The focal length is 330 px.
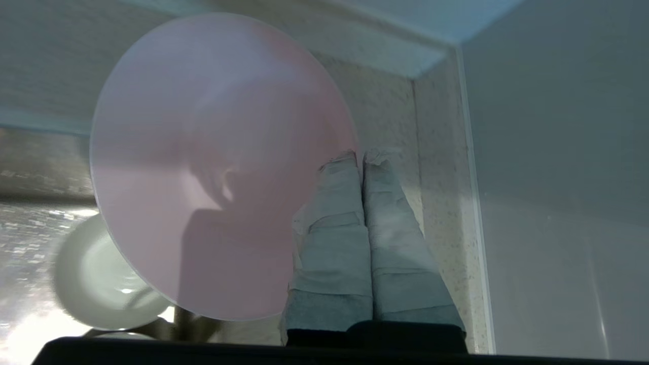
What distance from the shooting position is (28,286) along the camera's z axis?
334 millimetres

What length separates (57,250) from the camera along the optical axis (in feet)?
1.147

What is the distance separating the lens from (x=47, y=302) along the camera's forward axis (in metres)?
0.337

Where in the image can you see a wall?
(557, 203)

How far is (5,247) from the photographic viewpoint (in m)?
0.333

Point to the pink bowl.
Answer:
(218,167)
